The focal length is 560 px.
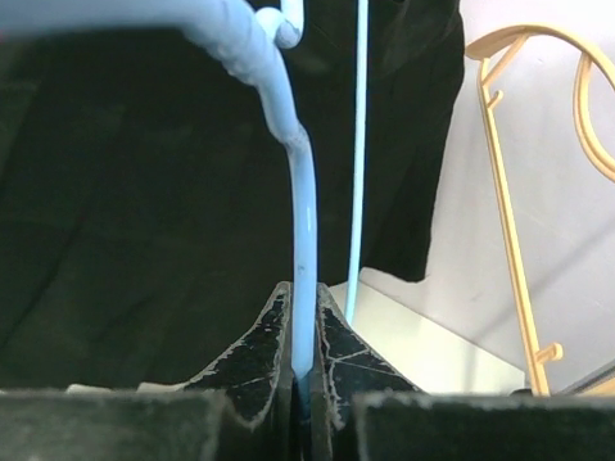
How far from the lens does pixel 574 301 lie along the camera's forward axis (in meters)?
0.72

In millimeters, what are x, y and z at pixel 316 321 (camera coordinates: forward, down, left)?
(111, 18, -2)

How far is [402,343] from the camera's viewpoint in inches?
30.41

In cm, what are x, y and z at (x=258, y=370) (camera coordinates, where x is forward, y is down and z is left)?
(8.6, 2.2, 0.8)

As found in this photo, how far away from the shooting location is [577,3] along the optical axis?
512mm

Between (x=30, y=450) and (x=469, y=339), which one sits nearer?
(x=30, y=450)

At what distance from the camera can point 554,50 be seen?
542 mm

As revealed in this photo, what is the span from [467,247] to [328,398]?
677mm

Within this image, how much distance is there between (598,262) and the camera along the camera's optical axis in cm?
66.9

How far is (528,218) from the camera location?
664 millimetres

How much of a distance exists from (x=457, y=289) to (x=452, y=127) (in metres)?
0.25

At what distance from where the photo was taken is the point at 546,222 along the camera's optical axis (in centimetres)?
65.9

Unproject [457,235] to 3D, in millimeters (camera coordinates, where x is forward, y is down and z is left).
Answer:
(712, 7, -193)

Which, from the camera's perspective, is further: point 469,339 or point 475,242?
point 469,339

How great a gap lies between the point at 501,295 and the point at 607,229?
0.17 meters

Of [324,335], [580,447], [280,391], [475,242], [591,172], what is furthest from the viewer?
[475,242]

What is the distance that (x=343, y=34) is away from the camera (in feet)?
0.98

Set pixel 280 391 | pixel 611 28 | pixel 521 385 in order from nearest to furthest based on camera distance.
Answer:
1. pixel 280 391
2. pixel 611 28
3. pixel 521 385

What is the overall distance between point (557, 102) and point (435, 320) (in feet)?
1.21

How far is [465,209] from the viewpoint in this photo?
685 millimetres

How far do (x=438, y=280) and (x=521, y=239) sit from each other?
5.17 inches

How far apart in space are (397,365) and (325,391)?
0.69 meters

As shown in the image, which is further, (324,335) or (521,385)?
(521,385)
